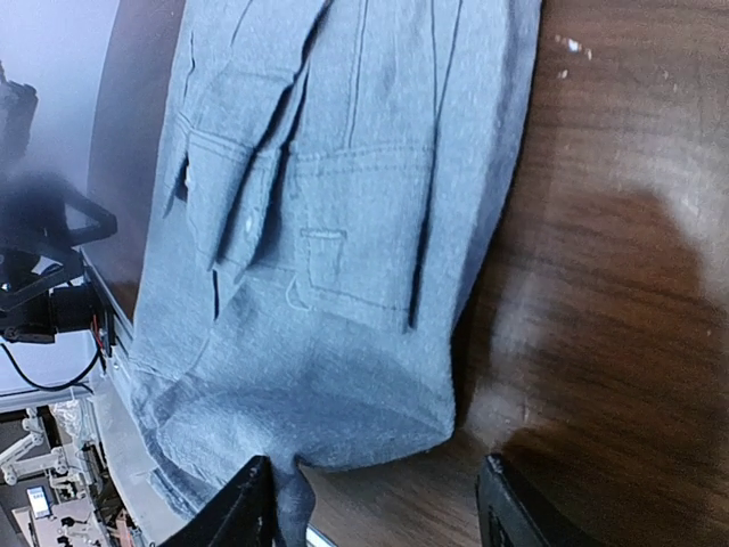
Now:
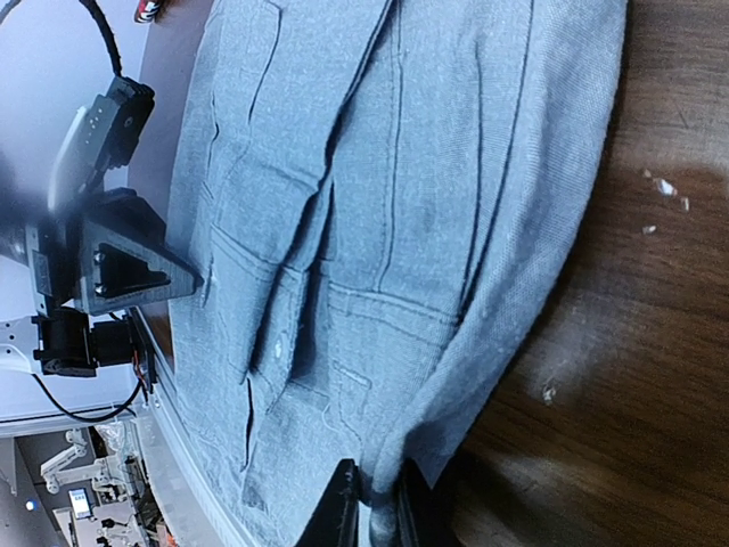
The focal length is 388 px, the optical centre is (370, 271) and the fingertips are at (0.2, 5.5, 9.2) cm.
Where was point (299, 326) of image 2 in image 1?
[269, 198]
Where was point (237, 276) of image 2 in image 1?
[214, 163]
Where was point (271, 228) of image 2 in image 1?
[249, 118]
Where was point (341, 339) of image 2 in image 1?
[310, 201]
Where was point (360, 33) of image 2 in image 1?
out of view
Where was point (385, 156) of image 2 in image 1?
[353, 46]
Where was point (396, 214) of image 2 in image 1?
[360, 84]
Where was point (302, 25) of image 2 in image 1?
out of view
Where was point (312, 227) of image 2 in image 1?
[286, 114]
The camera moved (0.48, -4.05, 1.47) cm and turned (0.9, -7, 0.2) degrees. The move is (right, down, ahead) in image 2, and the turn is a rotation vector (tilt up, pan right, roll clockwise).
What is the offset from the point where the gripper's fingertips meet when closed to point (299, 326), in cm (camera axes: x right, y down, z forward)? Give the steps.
Match in image 1: (269, 198)
Lens distortion: small
Corrected for the turn = (269, 198) rotated by (-0.9, 7, -0.2) degrees = (318, 206)
Shift in y = 206 - 326 = -120 px
Pixels from centre = 206 - 271 = -65 px
Depth = (focal length * move down - pixels from centre * move ahead) / shift = (388 * (-4.05) - (-65) * 1.47) / (-120) = (-1571.4 - (-95.55)) / (-120) = -1475.85 / (-120) = 12.3 cm
Right of the camera = (x - centre x) * depth / focal length = (299 - 370) * 12.3 / 388 = -2.3 cm
Down from the camera = (y - centre y) * depth / focal length = (326 - 271) * 12.3 / 388 = 1.7 cm
From the fingertips = (right, down, depth) - fingertips = (-2.3, 1.7, 12.3) - (0.2, 5.5, 9.2) = (-2.5, -3.8, 3.1) cm
Is that point where the fingertips would close? no
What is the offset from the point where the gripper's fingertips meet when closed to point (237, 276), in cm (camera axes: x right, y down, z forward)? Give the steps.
Match in image 1: (214, 163)
Lens distortion: too large to triangulate
Depth ≈ 13.6 cm
Right of the camera ≈ -4.9 cm
Down from the camera ≈ 0.2 cm
From the fingertips = (right, down, depth) - fingertips = (-4.9, 0.2, 13.6) - (0.2, 5.5, 9.2) = (-5.1, -5.3, 4.4) cm
Is that point where the fingertips would close? no
